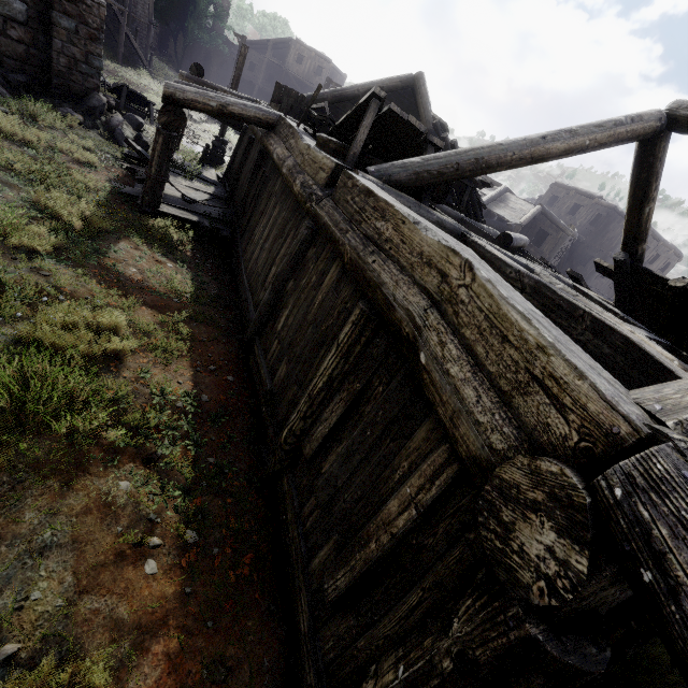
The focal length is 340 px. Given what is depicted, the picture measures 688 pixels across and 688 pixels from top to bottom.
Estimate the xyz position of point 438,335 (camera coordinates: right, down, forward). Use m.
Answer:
(0.66, -0.06, 2.42)

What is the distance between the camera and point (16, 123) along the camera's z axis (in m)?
7.54

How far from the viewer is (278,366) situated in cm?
488

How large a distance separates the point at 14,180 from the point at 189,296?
3.70 meters

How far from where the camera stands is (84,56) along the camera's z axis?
1095 cm

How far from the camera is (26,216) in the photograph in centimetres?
577

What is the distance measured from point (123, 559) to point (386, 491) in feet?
7.61

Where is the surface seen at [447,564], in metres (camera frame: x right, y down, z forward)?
(0.61, 1.30, 2.02)

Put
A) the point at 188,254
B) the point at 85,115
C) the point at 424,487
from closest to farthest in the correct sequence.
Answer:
the point at 424,487, the point at 188,254, the point at 85,115

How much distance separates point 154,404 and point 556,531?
13.9 feet

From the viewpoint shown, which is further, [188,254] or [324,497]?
[188,254]

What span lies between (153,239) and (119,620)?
715cm

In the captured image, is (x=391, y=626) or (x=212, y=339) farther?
(x=212, y=339)

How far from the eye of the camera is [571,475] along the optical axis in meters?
1.48

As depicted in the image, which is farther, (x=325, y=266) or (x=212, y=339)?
(x=212, y=339)

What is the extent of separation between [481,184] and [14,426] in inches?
481

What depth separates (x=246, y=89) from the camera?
44.8 meters

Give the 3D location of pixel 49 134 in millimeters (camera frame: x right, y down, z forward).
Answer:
(-7405, -5266, 8664)

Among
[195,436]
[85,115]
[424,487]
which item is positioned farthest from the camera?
[85,115]

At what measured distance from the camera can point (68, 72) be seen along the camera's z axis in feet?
35.9

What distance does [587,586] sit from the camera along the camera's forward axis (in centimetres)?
137

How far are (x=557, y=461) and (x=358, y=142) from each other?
5.48m

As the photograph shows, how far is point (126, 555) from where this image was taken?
2.94m
